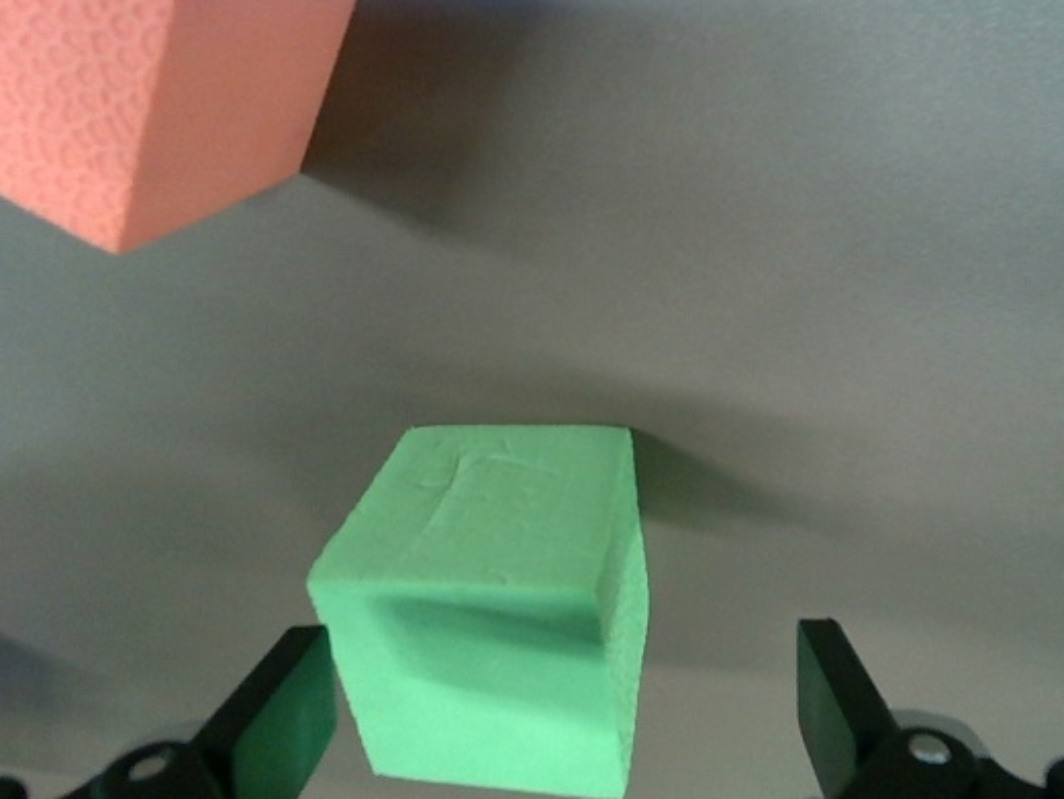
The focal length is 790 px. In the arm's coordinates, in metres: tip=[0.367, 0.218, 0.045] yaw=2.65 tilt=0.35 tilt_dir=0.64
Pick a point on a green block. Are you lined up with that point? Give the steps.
Green block: pixel (493, 640)
Spot straight below the gripper: (567, 632)
Offset right in the image ~ -0.013 m
Offset up in the image ~ 0.007 m
Image right, in the arm's axes = (cos(yaw), sin(yaw)) = (cos(2.65), sin(2.65)) = (-0.882, 0.472)
Image up, in the arm's axes = (-sin(yaw), cos(yaw)) = (-0.472, -0.882)
Move = offset right * image right + offset up * image up = -0.013 * (-0.882, 0.472) + 0.007 * (-0.472, -0.882) = (0.008, -0.012) m
Goal = tip + move = (0.367, 0.218) + (0.008, -0.012) = (0.375, 0.206) m
Distance to move = sqrt(0.008**2 + (-0.012)**2) = 0.014 m
Lined up (within 0.02 m)? 0.014 < 0.02, so yes
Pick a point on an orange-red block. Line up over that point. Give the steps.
Orange-red block: pixel (137, 35)
Spot straight below the gripper: (567, 632)
Offset right in the image ~ -0.056 m
Offset up in the image ~ 0.116 m
Image right, in the arm's axes = (cos(yaw), sin(yaw)) = (cos(2.65), sin(2.65)) = (-0.882, 0.472)
Image up, in the arm's axes = (-sin(yaw), cos(yaw)) = (-0.472, -0.882)
Move = offset right * image right + offset up * image up = -0.056 * (-0.882, 0.472) + 0.116 * (-0.472, -0.882) = (-0.005, -0.129) m
Goal = tip + move = (0.367, 0.218) + (-0.005, -0.129) = (0.362, 0.089) m
Distance to move = sqrt((-0.005)**2 + (-0.129)**2) = 0.129 m
Lined up before moving (within 0.02 m)? 0.129 >= 0.02, so no
